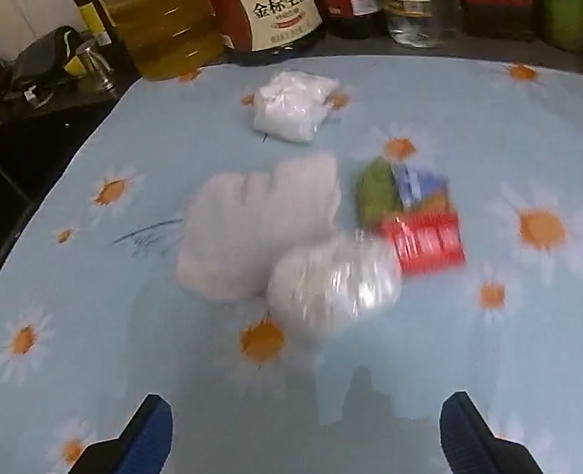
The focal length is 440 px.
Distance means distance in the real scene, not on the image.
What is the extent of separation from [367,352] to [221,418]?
0.254 ft

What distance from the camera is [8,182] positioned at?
66.2cm

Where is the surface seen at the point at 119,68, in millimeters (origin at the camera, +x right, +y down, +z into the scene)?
(-200, -202, 461)

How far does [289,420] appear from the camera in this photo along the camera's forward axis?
18.7cm

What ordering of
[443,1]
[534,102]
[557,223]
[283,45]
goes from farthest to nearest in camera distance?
[283,45] > [443,1] > [534,102] > [557,223]

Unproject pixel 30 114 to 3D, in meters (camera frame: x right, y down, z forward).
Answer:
(-0.364, -0.183, 0.522)

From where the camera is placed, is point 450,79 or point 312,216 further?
point 450,79

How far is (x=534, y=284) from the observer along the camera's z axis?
19.3 cm

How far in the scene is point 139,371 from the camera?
22.4 centimetres

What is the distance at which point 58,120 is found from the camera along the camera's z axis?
49.8cm

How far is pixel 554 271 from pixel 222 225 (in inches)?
6.70

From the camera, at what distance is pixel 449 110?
282 millimetres

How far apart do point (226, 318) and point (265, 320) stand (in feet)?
0.07

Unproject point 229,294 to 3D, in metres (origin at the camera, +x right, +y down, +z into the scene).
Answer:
(-0.032, 0.029, 0.223)

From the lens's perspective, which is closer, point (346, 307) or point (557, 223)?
point (346, 307)

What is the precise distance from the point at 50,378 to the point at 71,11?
1.730ft

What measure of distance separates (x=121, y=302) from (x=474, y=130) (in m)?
0.25

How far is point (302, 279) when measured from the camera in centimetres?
17.7

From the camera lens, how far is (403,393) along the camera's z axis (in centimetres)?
18.0

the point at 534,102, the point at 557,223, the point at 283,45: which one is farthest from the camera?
the point at 283,45

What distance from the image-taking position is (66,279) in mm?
286

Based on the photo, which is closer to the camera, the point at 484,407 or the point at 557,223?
the point at 484,407

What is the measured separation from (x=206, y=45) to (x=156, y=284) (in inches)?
10.59
